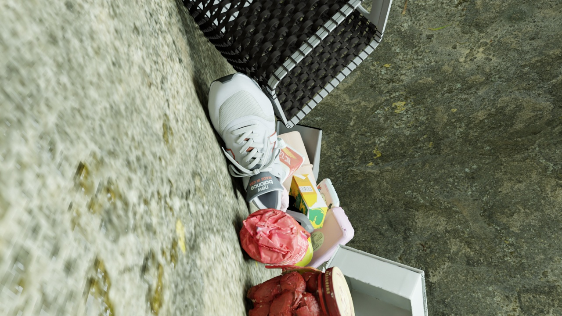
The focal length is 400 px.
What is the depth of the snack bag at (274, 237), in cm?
57.6
